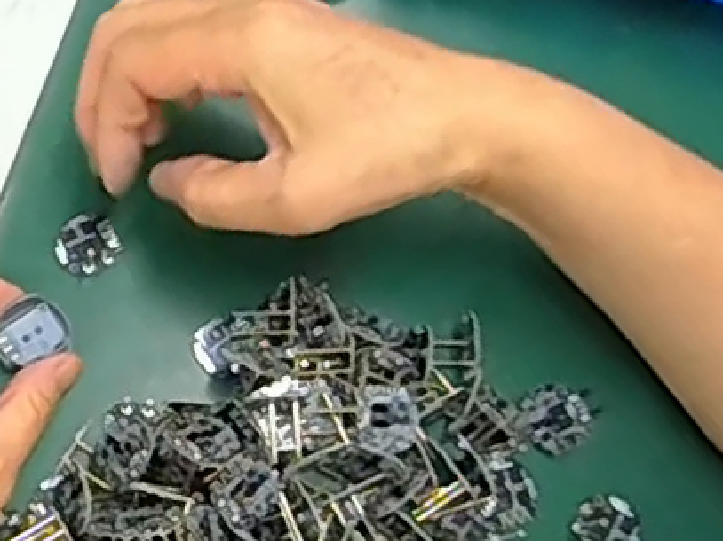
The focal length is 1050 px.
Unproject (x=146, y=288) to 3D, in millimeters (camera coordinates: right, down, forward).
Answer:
(-83, 6, 399)

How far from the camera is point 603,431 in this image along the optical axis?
417 millimetres

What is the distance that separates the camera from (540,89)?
358 millimetres

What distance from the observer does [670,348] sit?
0.399 m

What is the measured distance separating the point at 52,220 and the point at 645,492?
239 millimetres

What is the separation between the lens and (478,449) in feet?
1.329

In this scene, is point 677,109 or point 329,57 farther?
point 677,109

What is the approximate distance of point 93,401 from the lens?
0.382m

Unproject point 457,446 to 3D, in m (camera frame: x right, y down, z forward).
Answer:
(0.031, 0.064, 0.400)

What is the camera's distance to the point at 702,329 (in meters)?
0.383

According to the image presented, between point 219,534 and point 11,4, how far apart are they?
0.752 feet

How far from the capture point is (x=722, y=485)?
0.422 meters

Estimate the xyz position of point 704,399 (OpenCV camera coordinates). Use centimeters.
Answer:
(11.2, 4.7, 40.7)

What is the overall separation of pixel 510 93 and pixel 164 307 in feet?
0.468

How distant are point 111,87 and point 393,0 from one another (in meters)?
0.160

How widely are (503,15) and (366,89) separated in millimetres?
152

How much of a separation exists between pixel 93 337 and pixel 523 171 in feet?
0.524

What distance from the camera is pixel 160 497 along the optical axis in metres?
0.332

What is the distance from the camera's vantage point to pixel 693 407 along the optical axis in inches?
16.23
